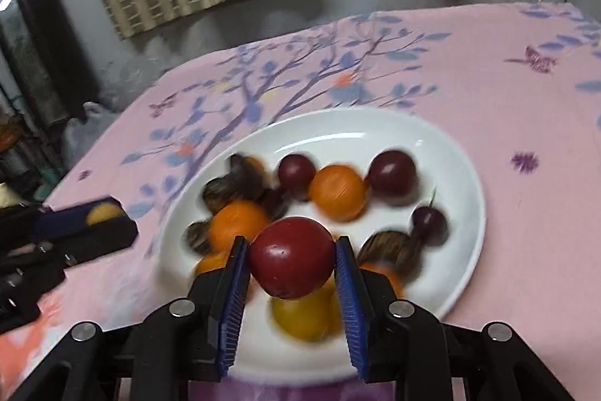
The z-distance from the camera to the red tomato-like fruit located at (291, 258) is 0.108 meters.
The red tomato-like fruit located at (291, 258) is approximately 0.031 meters in width.
